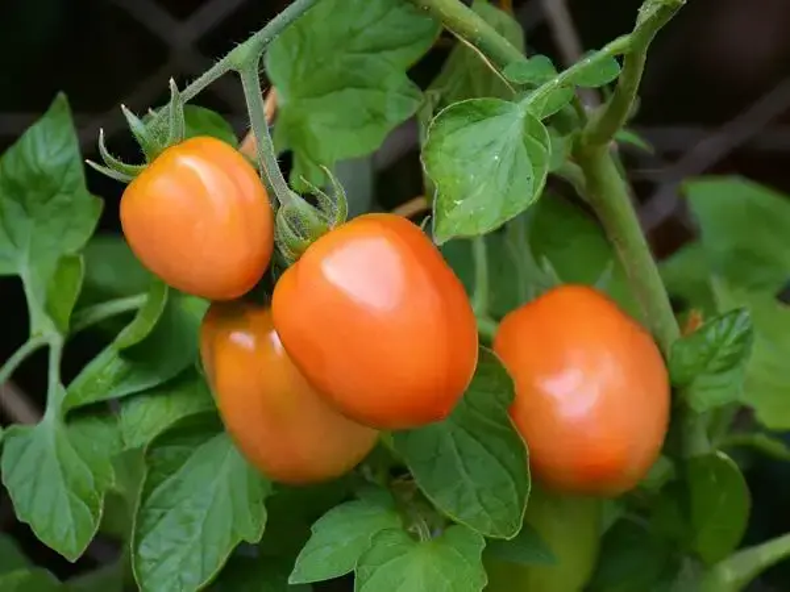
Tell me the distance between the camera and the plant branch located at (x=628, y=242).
Looks like 0.539 m.
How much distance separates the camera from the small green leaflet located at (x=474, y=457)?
I'd estimate 0.501 m.
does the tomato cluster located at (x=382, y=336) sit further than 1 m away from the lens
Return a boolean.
false
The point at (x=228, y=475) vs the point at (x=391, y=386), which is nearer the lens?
The closer one is the point at (x=391, y=386).
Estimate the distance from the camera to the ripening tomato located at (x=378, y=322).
I'd estimate 0.425 m.
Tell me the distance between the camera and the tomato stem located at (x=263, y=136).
Roughly 0.448 m from the viewpoint.
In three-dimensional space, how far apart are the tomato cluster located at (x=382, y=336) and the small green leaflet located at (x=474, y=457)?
Roughly 0.087 m in a straight line.
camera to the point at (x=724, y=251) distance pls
Estimated at 0.657 m.
